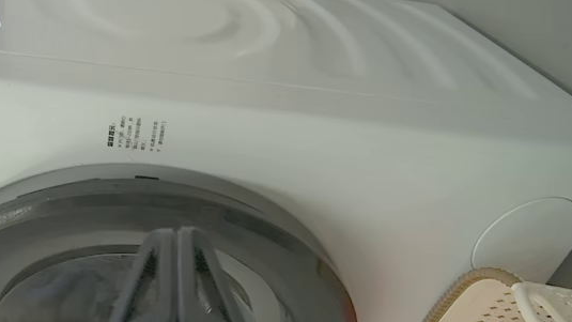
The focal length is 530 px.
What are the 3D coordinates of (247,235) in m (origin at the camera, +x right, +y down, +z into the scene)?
(-0.033, 0.062, 0.440)

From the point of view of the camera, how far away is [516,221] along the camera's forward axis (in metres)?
0.53

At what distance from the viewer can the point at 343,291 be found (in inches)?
19.08

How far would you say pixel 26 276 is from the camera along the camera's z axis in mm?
423

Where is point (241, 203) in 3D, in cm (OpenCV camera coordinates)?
(-3.9, 3.6, 44.2)

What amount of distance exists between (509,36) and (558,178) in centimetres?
38.6

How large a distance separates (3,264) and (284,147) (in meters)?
0.26

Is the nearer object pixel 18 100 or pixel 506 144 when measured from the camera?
pixel 18 100

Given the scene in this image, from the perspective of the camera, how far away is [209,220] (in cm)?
42.7

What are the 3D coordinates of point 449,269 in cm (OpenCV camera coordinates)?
(15.1, 10.5, 54.3)

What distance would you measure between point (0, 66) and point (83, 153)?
0.330ft

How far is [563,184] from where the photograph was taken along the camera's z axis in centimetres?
52.7

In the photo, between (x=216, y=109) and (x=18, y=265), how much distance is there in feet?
0.72

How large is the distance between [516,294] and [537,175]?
0.11 meters

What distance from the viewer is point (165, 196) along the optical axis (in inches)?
16.44

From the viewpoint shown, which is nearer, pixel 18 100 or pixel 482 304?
pixel 18 100

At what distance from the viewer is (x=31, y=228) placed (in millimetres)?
396

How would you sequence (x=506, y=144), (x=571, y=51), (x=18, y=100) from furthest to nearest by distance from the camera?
(x=571, y=51) > (x=506, y=144) > (x=18, y=100)

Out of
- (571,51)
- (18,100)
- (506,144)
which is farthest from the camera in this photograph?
(571,51)

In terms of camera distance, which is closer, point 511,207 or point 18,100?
point 18,100

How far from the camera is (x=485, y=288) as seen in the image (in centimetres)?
56.1

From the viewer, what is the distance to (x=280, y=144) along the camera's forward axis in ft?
1.49

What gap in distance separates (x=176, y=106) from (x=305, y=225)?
0.16 metres
